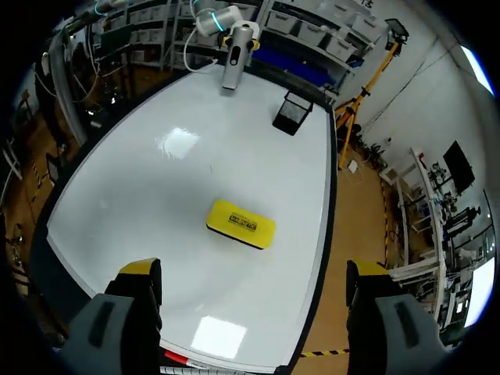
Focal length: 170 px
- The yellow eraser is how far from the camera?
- 25.9 cm.
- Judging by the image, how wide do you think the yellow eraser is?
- 5.1 cm.
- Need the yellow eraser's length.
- 11.1 cm.
